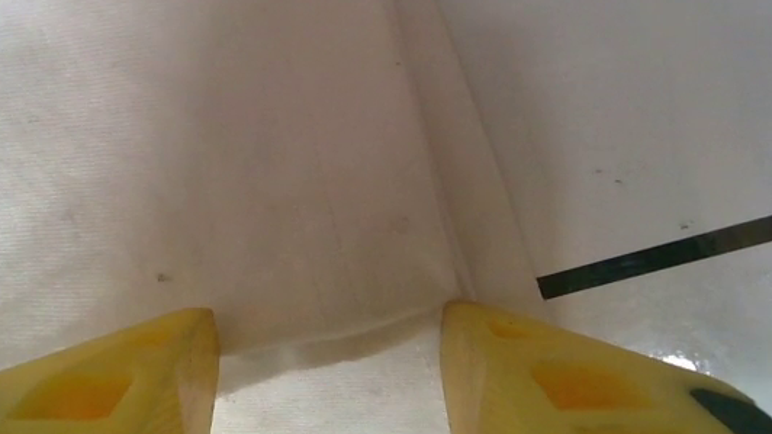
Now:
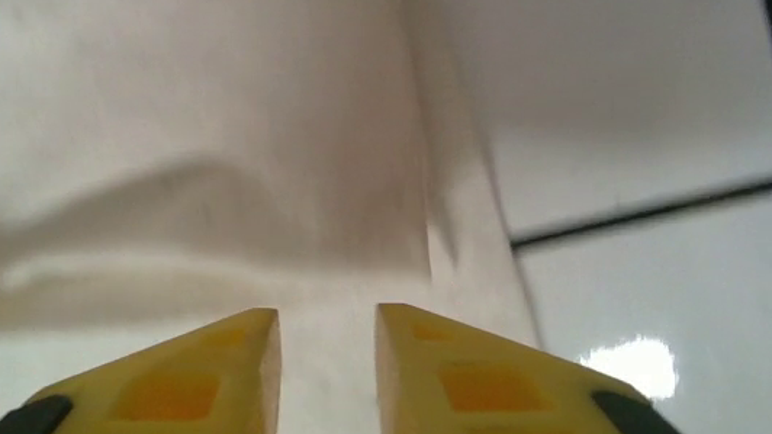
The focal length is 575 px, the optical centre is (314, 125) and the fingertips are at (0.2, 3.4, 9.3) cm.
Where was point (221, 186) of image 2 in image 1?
[157, 219]
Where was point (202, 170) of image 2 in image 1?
[130, 200]
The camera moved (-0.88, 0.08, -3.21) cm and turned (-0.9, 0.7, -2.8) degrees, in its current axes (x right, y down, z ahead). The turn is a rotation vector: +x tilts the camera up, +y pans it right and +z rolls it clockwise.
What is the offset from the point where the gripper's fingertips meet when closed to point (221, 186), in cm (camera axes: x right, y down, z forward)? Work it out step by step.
In image 1: (157, 219)
Lens distortion: small
Corrected for the turn = (157, 219) rotated by (0.9, -0.7, 2.8) degrees = (146, 202)
Disparity in x = 146 − 221 = -75 px
Pixels from centre = 146 − 314 = -168 px
Depth = (focal length × move right − pixels from centre × move ahead) / disparity = (575 × (-0.88) − (-168) × (-3.21)) / (-75) = (-506 − 539.28) / (-75) = -1045.28 / (-75) = 13.9 cm
Right of the camera = (x − centre x) × depth / focal length = (221 − 314) × 13.9 / 575 = -2.2 cm
Down from the camera = (y − centre y) × depth / focal length = (186 − 125) × 13.9 / 575 = 1.5 cm
From the fingertips = (right, down, depth) − fingertips = (-2.2, 1.5, 13.9) − (0.2, 3.4, 9.3) = (-2.4, -1.9, 4.6) cm
Between the fingers? no
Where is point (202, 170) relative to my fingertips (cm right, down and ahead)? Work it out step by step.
In image 1: (130, 200)
Lens distortion: small
Corrected for the turn = (130, 200) rotated by (0.9, -0.7, 2.8) degrees = (119, 182)
Disparity in x = 119 − 202 = -83 px
Pixels from centre = 119 − 314 = -195 px
Depth = (focal length × move right − pixels from centre × move ahead) / disparity = (575 × (-0.88) − (-195) × (-3.21)) / (-83) = (-506 − 625.95) / (-83) = -1131.95 / (-83) = 13.6 cm
Right of the camera = (x − centre x) × depth / focal length = (202 − 314) × 13.6 / 575 = -2.6 cm
Down from the camera = (y − centre y) × depth / focal length = (170 − 125) × 13.6 / 575 = 1.1 cm
From the fingertips = (right, down, depth) − fingertips = (-2.6, 1.1, 13.6) − (0.2, 3.4, 9.3) = (-2.8, -2.3, 4.3) cm
Between the fingers? no
